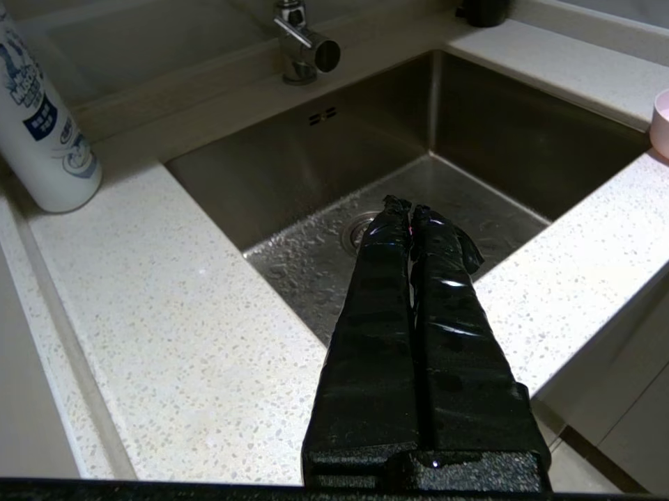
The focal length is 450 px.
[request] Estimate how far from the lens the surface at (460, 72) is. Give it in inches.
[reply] 28.8
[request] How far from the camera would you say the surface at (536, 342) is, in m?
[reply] 0.336
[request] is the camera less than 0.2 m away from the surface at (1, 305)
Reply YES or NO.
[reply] NO.
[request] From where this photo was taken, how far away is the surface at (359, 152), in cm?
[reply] 75.8
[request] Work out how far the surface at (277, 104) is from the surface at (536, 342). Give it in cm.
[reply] 47.5
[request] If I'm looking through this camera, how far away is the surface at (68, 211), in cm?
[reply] 49.8
